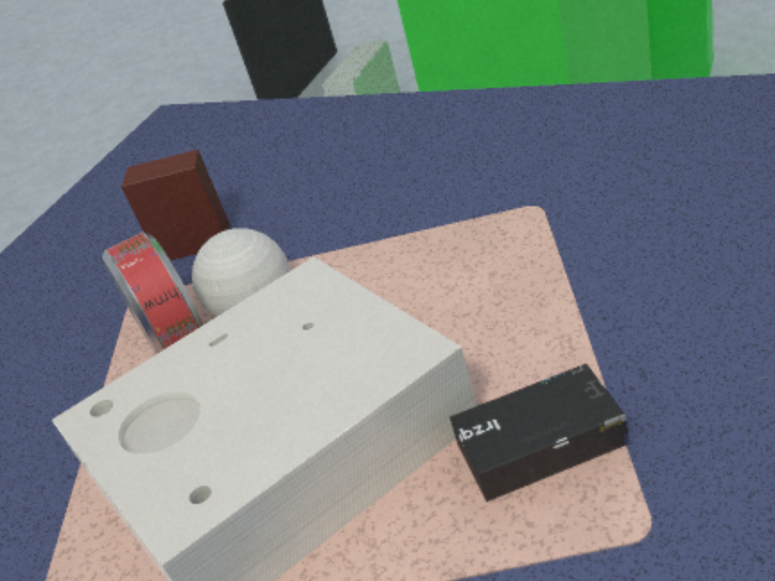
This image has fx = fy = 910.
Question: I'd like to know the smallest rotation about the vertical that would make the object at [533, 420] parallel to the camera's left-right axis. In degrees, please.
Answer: 16

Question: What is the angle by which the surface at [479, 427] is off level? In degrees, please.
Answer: 0

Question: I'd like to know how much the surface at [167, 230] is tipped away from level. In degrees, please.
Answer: 90

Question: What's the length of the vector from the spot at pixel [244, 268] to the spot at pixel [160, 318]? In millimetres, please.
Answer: 63

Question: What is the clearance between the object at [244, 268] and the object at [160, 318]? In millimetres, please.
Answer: 7

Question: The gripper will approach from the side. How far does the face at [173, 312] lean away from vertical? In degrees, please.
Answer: 11

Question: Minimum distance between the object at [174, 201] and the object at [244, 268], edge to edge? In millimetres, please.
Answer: 75

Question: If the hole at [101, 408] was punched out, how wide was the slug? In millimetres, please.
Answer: 14

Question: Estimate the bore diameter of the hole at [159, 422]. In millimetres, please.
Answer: 46

